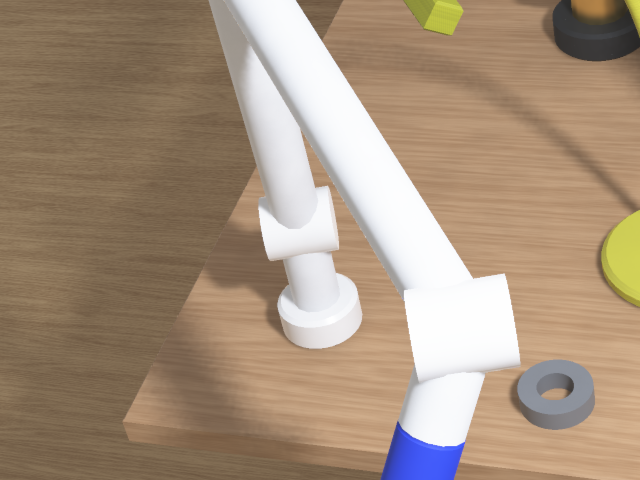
Query: Of pixel <327, 275> and pixel <497, 368>, which one is farther from the camera? Tell me briefly.
Result: Pixel <327, 275>, I'd say.
Query: Guess how far pixel <332, 275> is from the lens. Measure in m. Tell me briefly.
Result: Somewhere near 1.52 metres.
Query: Pixel <618, 453> vs pixel <431, 92>: is the first one farther from the camera? Write 1 for yes and 0 for no.
Result: 0
Query: How far is pixel <8, 415> from where the picture was taken (m)? Tell me briefly.
Result: Looks like 2.85 metres.
Query: Distance of pixel <434, 400> from the lens (m)? Tell me briefly.
Result: Somewhere near 1.02 metres.
Query: Find the distance between pixel <434, 400> and pixel <332, 275>. Measure in m. Tell me briefly.
Result: It's about 0.51 metres.
